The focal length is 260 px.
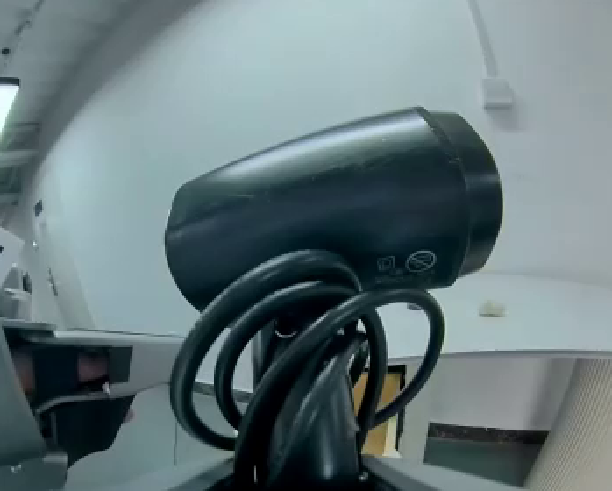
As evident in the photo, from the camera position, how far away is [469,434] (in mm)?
865

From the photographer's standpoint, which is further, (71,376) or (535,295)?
(535,295)

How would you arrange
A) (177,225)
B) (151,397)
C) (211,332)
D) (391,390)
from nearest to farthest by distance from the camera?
(211,332)
(177,225)
(391,390)
(151,397)

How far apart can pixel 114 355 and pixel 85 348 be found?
0.055 ft

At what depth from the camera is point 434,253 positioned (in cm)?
10.4

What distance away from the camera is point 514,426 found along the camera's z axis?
77.4 centimetres

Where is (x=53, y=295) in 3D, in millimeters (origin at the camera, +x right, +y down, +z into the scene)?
(-3426, 449, 2754)

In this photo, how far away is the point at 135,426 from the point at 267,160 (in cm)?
198.8

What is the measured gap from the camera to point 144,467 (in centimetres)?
94.5

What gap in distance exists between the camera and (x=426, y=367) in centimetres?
11.1

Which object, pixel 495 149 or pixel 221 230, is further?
pixel 495 149

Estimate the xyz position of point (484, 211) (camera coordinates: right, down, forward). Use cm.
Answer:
(7.2, -1.7, 10.0)

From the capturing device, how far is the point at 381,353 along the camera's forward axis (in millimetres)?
104

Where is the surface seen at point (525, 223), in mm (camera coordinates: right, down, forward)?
(691, -108, 732)

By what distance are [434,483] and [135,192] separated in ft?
6.12

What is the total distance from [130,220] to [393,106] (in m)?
1.60

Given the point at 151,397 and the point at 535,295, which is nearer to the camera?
the point at 535,295

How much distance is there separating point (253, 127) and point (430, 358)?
3.862 feet

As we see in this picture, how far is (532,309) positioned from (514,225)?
377 millimetres

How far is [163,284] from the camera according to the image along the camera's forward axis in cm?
152.9

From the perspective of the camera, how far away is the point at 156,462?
3.235 ft

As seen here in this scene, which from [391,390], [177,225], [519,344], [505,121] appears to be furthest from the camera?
[505,121]

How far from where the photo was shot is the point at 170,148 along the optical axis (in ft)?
4.36
